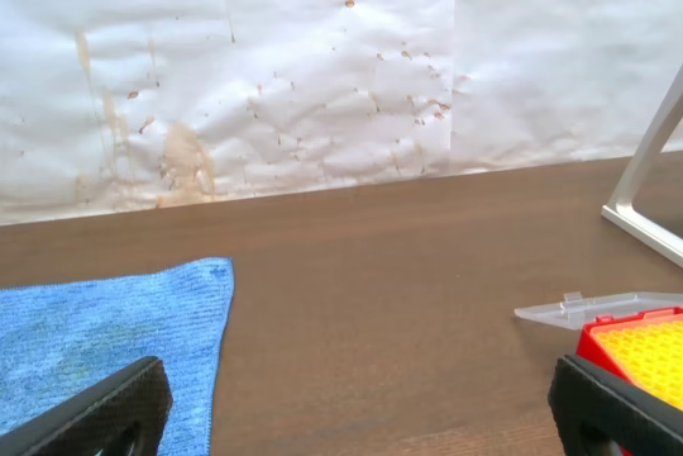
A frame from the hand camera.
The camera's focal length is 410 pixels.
Camera view: the blue cloth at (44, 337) left or right of the gripper?
=> left
